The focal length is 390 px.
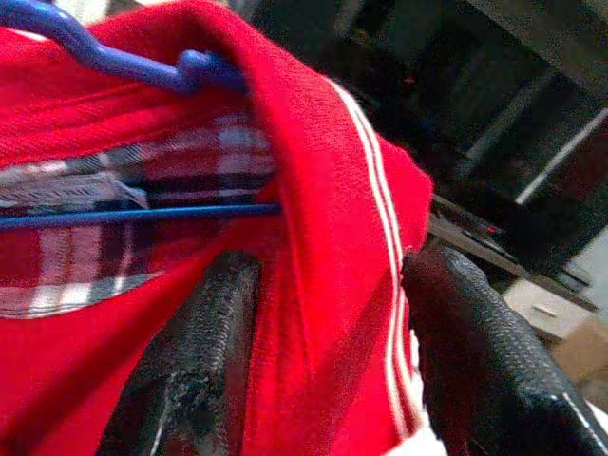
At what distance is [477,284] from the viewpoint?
78 mm

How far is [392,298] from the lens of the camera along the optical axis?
0.359 feet

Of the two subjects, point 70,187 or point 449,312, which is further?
point 70,187

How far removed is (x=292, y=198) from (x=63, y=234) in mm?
82

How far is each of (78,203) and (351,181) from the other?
84 mm

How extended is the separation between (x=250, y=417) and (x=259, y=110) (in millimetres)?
71

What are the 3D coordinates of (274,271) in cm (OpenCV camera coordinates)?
(-0.7, 1.2, 10.1)

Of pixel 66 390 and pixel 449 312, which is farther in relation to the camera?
pixel 66 390

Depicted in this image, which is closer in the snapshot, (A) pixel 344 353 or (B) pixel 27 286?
(A) pixel 344 353

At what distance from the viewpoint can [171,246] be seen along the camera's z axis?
0.417 feet

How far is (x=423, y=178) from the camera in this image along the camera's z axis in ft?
0.466

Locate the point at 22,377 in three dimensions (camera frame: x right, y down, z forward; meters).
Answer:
(-0.086, 0.047, 0.118)

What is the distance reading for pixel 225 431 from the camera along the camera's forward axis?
6.2 centimetres

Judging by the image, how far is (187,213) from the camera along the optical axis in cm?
11.8

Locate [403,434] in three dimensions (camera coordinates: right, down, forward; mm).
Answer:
(29, 59, 108)

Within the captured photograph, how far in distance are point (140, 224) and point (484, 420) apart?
0.352 ft

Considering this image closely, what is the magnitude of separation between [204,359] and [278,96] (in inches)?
2.40

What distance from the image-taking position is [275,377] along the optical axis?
8.9cm

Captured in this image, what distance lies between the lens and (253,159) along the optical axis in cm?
12.0

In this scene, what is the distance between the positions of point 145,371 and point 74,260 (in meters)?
0.082

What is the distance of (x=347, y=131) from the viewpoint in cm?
10.9
